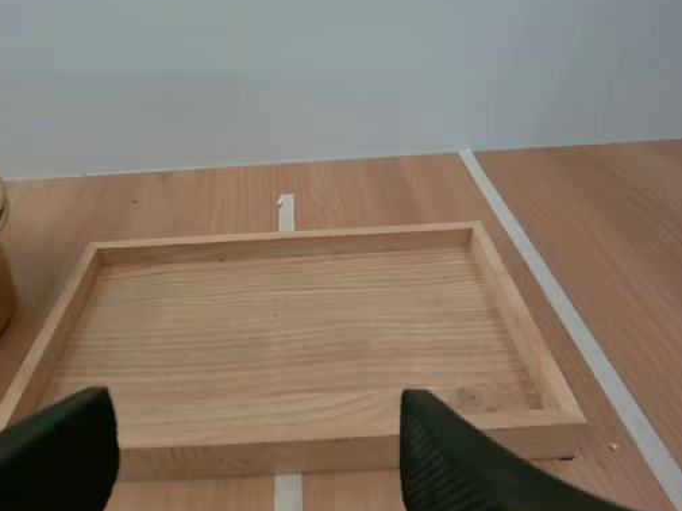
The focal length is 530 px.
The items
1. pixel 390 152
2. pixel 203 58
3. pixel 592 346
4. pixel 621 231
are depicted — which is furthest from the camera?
pixel 390 152

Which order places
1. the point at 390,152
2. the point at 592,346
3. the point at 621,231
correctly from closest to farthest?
the point at 592,346 < the point at 621,231 < the point at 390,152

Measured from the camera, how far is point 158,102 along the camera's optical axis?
17.23 inches

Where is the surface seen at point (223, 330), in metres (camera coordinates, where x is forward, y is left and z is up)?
(0.292, 0.066, -0.042)

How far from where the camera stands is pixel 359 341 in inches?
11.22

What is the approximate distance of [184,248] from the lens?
1.111 ft

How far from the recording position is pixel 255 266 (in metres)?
0.339

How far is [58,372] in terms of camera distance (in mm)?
268

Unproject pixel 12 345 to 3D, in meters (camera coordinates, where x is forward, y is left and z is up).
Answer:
(0.297, 0.194, -0.053)

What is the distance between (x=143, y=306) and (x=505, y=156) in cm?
33.9

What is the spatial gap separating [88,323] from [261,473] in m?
0.145

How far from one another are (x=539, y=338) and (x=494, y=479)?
201mm

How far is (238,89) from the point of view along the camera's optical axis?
1.436ft

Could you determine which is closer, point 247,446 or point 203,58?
point 247,446

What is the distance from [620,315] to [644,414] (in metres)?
0.072

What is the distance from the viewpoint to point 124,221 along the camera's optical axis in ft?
1.333

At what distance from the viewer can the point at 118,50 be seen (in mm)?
410

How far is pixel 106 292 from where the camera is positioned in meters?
0.320

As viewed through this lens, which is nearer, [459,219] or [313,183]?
[459,219]

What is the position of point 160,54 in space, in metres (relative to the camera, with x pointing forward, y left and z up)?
(0.415, 0.145, 0.161)

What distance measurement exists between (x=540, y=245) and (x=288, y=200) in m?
0.194

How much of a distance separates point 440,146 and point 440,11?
11.5 cm

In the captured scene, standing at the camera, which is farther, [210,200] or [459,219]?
[210,200]
